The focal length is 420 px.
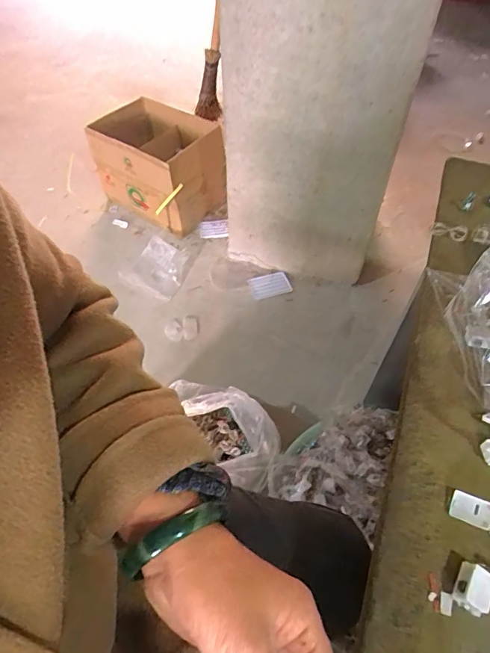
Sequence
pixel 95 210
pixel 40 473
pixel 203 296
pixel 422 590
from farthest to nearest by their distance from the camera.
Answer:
1. pixel 95 210
2. pixel 203 296
3. pixel 422 590
4. pixel 40 473

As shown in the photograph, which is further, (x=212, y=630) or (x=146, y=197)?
(x=146, y=197)

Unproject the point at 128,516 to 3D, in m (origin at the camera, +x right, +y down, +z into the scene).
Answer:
(-0.067, 0.110, 0.243)

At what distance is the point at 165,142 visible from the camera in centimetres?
144.4

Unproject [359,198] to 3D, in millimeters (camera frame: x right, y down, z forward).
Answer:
(290, -324, 1062)

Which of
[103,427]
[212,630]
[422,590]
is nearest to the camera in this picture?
[212,630]

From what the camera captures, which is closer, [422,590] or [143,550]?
[143,550]

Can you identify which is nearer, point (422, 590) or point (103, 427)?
point (103, 427)

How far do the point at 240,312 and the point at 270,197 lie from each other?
1.180 ft

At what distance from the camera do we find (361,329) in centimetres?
130.3

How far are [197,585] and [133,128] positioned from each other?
155.6cm

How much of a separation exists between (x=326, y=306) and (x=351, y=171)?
450mm

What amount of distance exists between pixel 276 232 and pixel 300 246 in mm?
83

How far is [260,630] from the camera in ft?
0.699

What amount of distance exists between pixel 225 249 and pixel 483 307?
1.128 m

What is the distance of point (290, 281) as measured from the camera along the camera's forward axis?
1.366 m

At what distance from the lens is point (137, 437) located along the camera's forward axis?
25.2 centimetres

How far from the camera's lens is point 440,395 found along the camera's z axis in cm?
37.1

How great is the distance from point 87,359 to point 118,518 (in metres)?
0.106

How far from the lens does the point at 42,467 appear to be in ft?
0.625

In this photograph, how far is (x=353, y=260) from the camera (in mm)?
1239

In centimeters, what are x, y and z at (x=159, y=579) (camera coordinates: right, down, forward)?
(-4.8, 14.1, 23.3)

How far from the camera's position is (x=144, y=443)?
0.251m
